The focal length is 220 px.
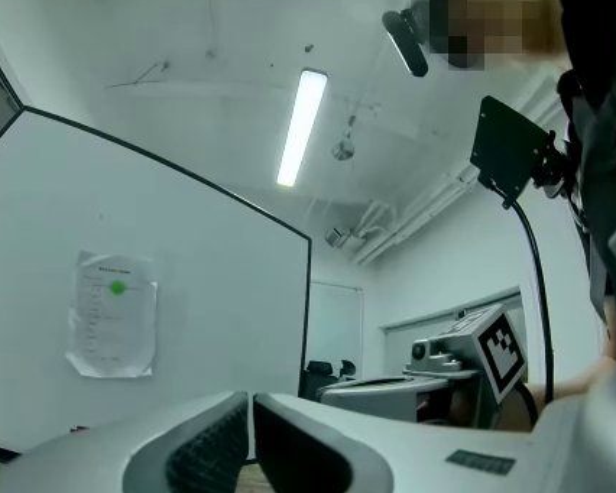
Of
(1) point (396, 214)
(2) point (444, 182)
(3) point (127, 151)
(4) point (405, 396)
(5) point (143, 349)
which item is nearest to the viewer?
(4) point (405, 396)

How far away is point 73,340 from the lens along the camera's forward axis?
10.22 inches

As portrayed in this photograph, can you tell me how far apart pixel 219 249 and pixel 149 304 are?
274 millimetres

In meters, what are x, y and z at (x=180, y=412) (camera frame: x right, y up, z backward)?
(-0.047, -0.064, -0.059)

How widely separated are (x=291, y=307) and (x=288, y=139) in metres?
1.668

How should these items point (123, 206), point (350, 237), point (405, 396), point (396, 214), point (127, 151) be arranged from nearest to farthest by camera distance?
point (405, 396), point (123, 206), point (127, 151), point (396, 214), point (350, 237)

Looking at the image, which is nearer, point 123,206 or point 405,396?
point 405,396

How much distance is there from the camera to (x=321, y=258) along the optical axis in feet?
12.725

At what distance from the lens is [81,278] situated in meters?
0.318

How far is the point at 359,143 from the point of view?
108.83 inches

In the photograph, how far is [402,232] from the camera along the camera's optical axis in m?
3.087

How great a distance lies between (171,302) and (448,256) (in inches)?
127.41

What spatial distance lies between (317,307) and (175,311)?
10.059 feet

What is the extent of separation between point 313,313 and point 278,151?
239.5cm

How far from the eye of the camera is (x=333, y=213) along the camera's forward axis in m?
3.771

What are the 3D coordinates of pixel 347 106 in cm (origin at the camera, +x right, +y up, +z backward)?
(48.3, 152.8, -230.5)

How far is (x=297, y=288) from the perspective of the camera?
85.1cm

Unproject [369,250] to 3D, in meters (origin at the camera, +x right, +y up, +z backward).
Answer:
(1.010, -0.059, -3.680)

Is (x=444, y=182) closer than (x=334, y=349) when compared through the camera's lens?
Yes

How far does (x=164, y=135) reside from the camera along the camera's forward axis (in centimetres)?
239.7

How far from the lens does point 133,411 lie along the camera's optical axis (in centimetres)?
29.5

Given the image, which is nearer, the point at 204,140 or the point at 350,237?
the point at 204,140

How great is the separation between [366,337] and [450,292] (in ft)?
4.775
